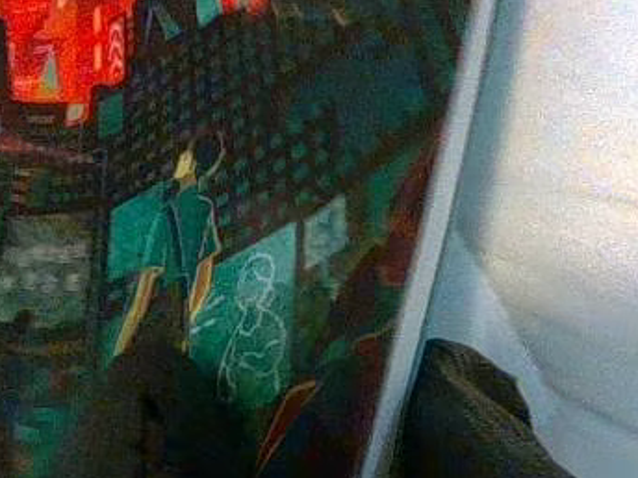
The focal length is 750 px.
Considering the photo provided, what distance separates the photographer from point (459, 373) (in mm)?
88

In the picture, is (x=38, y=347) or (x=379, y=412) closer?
(x=379, y=412)

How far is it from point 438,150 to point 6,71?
102mm

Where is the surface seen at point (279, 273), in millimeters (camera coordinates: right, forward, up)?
(-6, 104, -5)

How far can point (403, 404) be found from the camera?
88mm

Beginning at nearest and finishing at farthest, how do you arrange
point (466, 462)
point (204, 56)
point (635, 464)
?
point (466, 462), point (635, 464), point (204, 56)

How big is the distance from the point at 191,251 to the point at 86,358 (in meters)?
0.032

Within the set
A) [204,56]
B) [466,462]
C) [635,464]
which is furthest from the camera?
[204,56]

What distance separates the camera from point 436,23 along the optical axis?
0.343 feet

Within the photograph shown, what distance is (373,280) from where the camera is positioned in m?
0.096

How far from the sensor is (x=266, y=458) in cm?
9.0

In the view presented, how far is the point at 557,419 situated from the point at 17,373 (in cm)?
9.6

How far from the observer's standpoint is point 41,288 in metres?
0.140

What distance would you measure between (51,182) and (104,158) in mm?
15

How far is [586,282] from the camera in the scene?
110 millimetres

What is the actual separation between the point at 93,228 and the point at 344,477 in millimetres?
76

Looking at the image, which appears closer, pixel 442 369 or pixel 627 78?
pixel 442 369

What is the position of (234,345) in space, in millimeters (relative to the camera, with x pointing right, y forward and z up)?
(-12, 103, -15)

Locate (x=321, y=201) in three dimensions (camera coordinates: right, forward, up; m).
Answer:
(0.000, 0.105, 0.005)

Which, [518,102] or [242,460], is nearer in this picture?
[242,460]

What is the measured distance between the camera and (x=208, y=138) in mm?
122

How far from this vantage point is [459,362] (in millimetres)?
91
